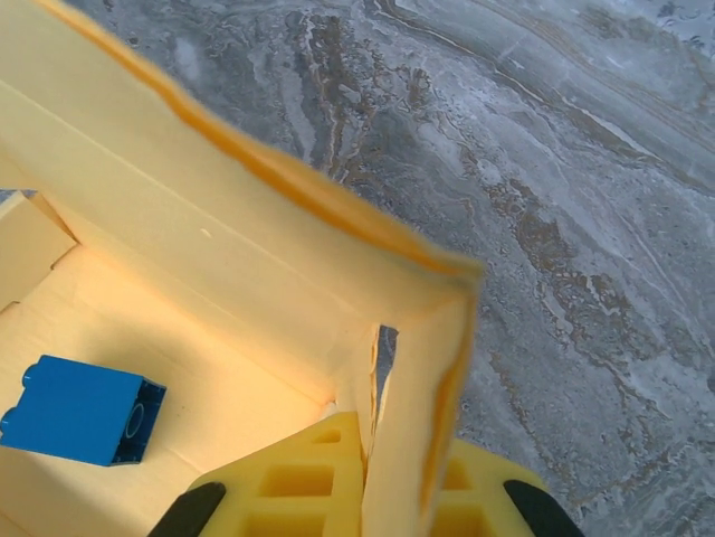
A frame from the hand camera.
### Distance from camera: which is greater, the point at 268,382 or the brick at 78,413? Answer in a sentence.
Of the point at 268,382 and the brick at 78,413, the camera is farther from the point at 268,382.

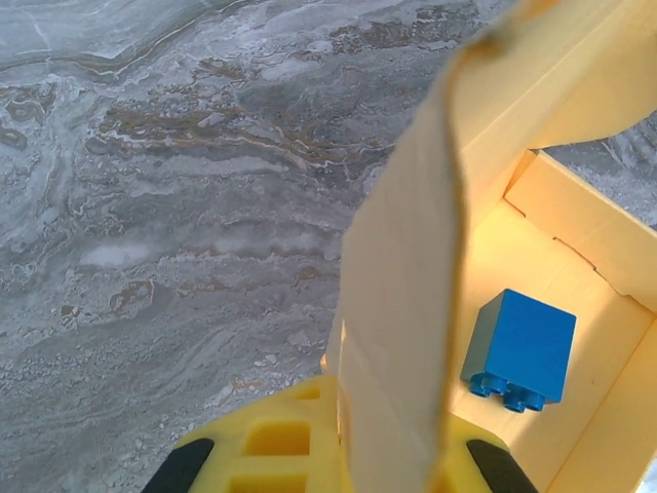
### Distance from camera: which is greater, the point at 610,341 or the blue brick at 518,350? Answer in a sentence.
Of the point at 610,341 and the blue brick at 518,350, the camera is farther from the point at 610,341.

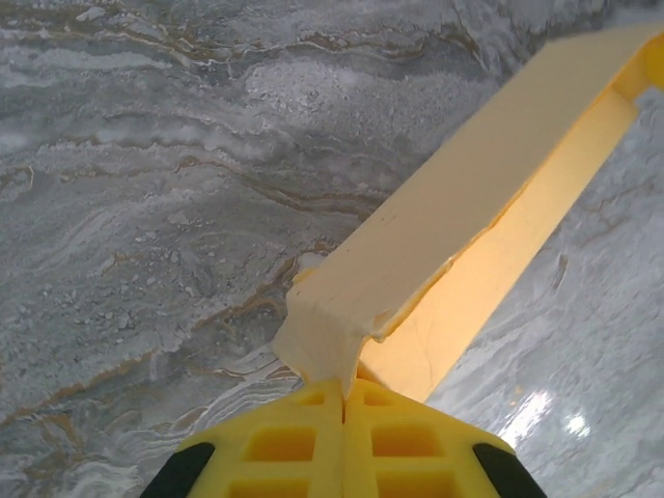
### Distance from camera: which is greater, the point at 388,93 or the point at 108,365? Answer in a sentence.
Of the point at 388,93 and the point at 108,365, the camera is farther from the point at 388,93.

